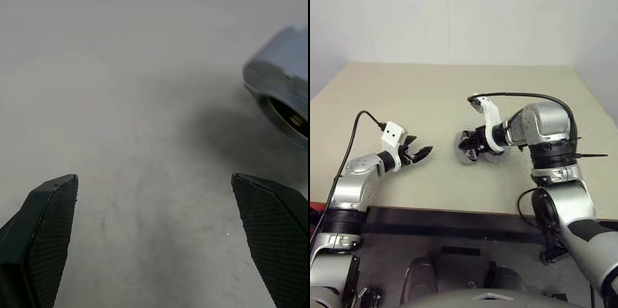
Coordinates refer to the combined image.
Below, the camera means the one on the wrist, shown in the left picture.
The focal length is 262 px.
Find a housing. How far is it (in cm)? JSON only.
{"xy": [294, 82], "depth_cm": 11.8}
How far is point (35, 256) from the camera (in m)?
0.061
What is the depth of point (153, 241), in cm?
15.6
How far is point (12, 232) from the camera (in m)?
0.063
